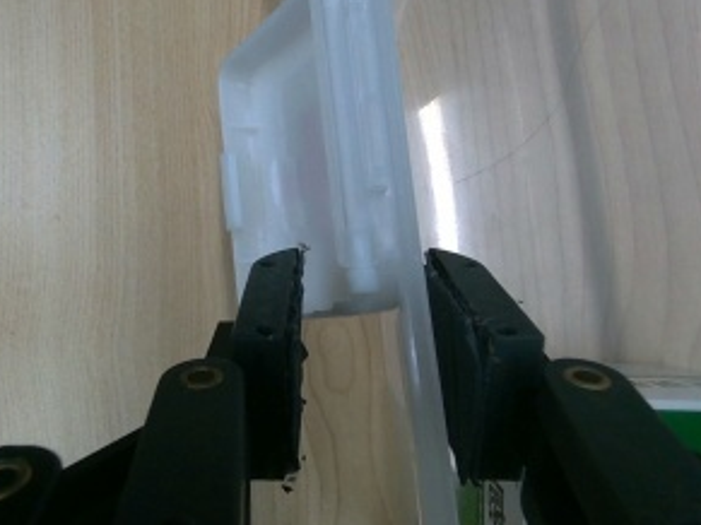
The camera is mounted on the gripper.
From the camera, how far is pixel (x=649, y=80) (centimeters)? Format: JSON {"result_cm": 19.2}
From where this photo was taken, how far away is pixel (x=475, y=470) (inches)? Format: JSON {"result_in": 3.1}
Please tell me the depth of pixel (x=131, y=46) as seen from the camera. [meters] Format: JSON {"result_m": 0.186}
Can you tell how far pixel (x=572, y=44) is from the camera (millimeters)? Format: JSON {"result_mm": 192}
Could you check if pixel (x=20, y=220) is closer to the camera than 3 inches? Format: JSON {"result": false}
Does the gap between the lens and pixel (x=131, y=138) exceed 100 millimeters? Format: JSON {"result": true}
